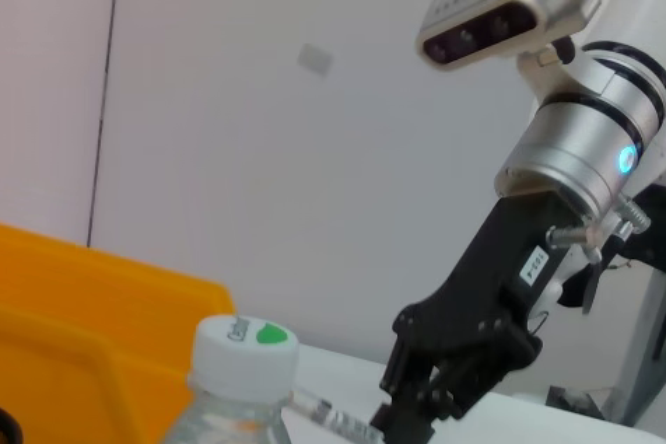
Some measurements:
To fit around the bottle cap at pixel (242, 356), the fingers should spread 3.0 centimetres.
